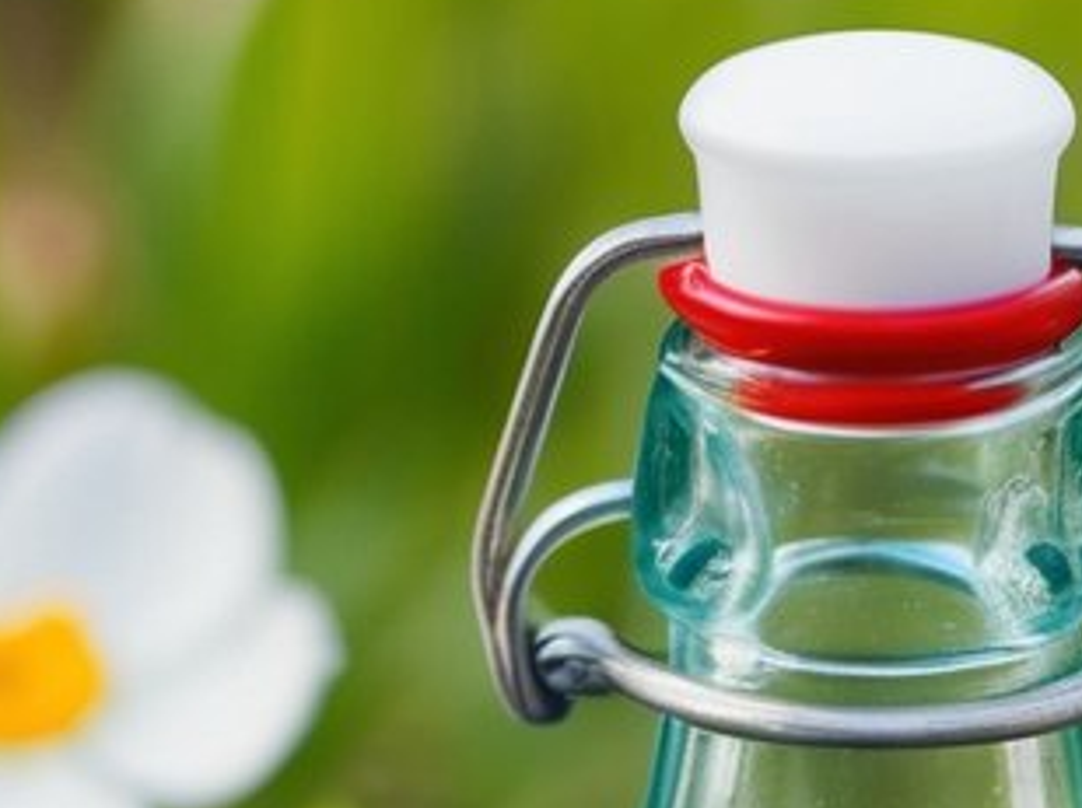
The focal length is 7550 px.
(1) how far between the point at 870,487 and the metal wire clasp at 842,722
1: 4 centimeters
2: 2 centimeters
3: 7 centimeters
4: 12 centimeters
Solution: 2
(2) how far between the point at 1041,799 and the white ceramic stopper at 877,169
1: 3 centimeters
2: 6 centimeters
3: 1 centimeter
Solution: 2
(3) how far between the point at 712,792 and the point at 1052,561
Roughly is fine.
Solution: 3 centimeters
(4) The metal wire clasp is less than 30 centimeters from camera, true?
1: No
2: Yes
Solution: 1
(5) distance from camera to the white ceramic stopper?
1: 20 centimeters
2: 30 centimeters
3: 14 centimeters
4: 45 centimeters
Solution: 4
(6) What's the distance to the point at 1052,561 from the camera position?
1: 97 centimeters
2: 48 centimeters
Solution: 2
